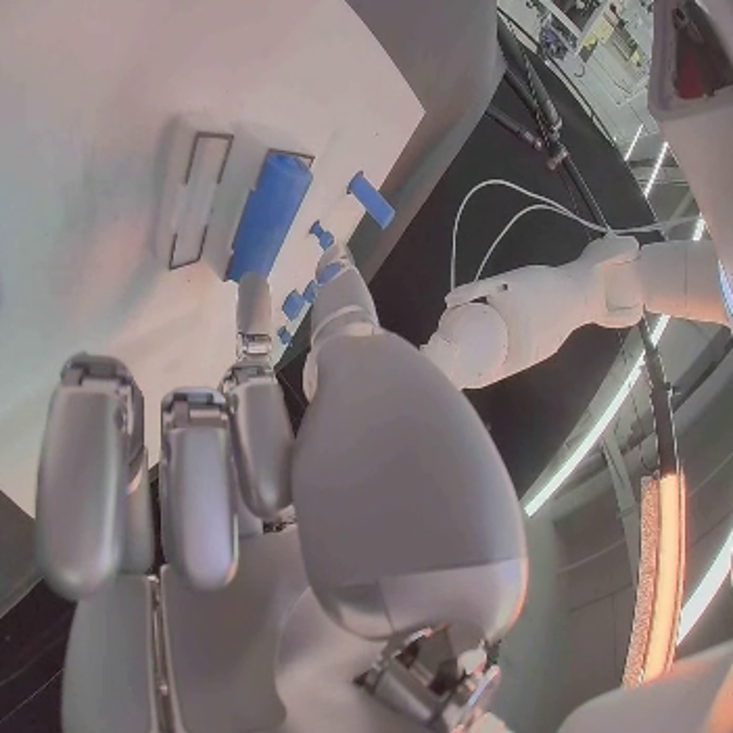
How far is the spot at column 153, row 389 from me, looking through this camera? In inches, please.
6.6 inches
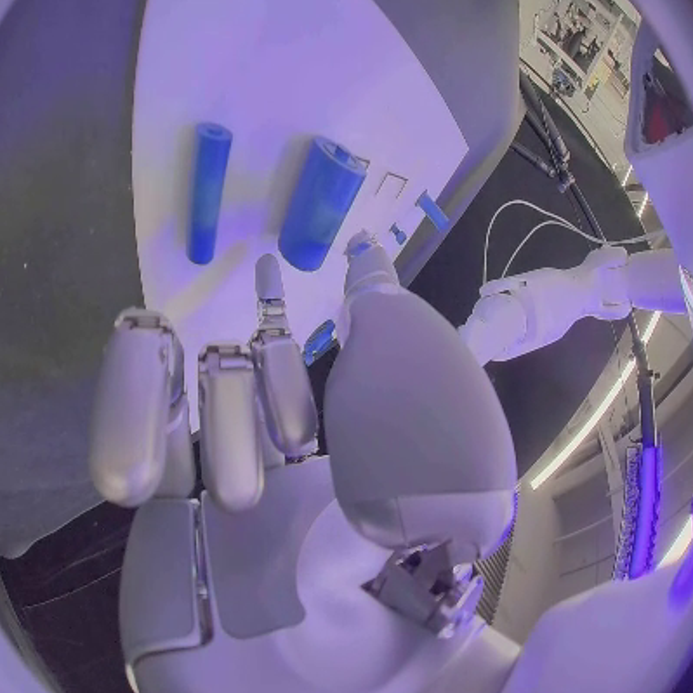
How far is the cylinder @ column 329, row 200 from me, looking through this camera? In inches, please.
4.2 inches
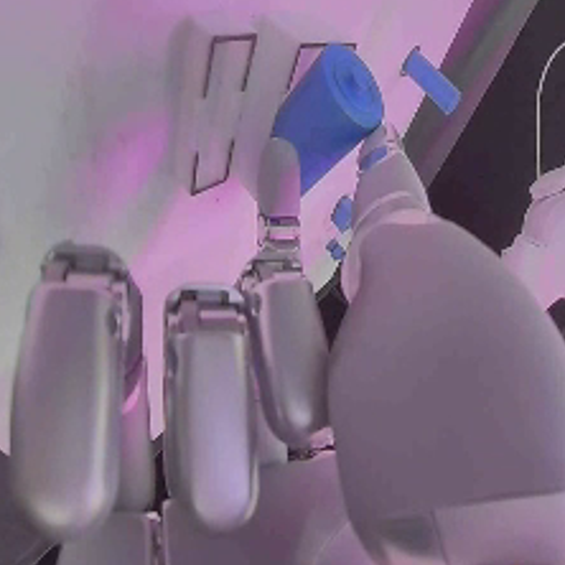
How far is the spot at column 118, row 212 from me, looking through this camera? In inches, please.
5.0 inches
